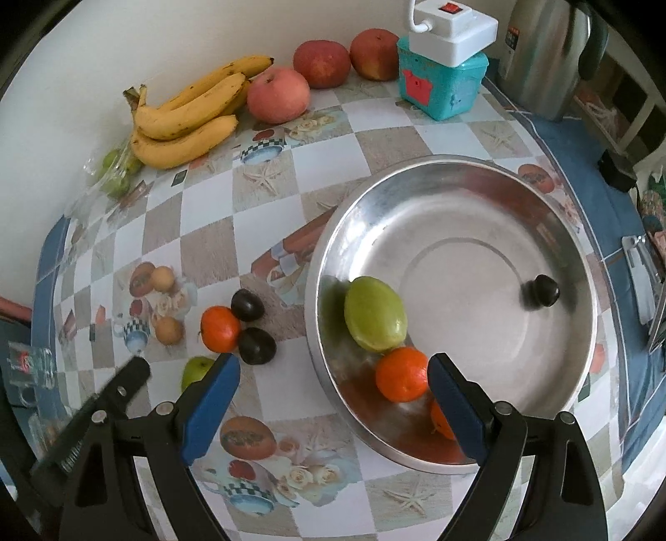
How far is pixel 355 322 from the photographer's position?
15.3 centimetres

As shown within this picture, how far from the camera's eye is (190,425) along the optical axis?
2.44 inches

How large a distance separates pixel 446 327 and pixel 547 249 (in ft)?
0.390

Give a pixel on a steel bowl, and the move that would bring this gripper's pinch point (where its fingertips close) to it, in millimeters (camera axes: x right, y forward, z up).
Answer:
(416, 175), offset (64, 47, 122)

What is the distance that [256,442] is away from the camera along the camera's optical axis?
0.558 ft

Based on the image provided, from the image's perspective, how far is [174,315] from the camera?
0.685 feet

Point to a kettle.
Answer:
(545, 54)

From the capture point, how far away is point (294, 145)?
0.232 meters

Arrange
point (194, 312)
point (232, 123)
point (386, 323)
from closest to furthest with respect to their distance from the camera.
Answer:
point (386, 323) < point (194, 312) < point (232, 123)

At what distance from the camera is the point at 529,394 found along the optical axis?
0.142m

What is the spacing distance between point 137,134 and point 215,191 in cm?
17.4

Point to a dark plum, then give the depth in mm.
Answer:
[545, 290], 145 mm

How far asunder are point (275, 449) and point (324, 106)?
1.145ft

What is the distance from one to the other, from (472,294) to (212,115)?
31.9 cm

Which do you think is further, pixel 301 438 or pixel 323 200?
pixel 323 200

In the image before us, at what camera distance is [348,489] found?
150 millimetres

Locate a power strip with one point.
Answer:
[454, 43]

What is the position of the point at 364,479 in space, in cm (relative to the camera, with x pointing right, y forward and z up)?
(2.4, 15.1, -14.5)

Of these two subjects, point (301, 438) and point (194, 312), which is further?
point (194, 312)

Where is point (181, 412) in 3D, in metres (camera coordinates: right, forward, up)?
(-0.049, 0.065, -0.041)

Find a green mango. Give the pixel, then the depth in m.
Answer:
(197, 370), 0.161 m

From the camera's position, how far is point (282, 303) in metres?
0.195
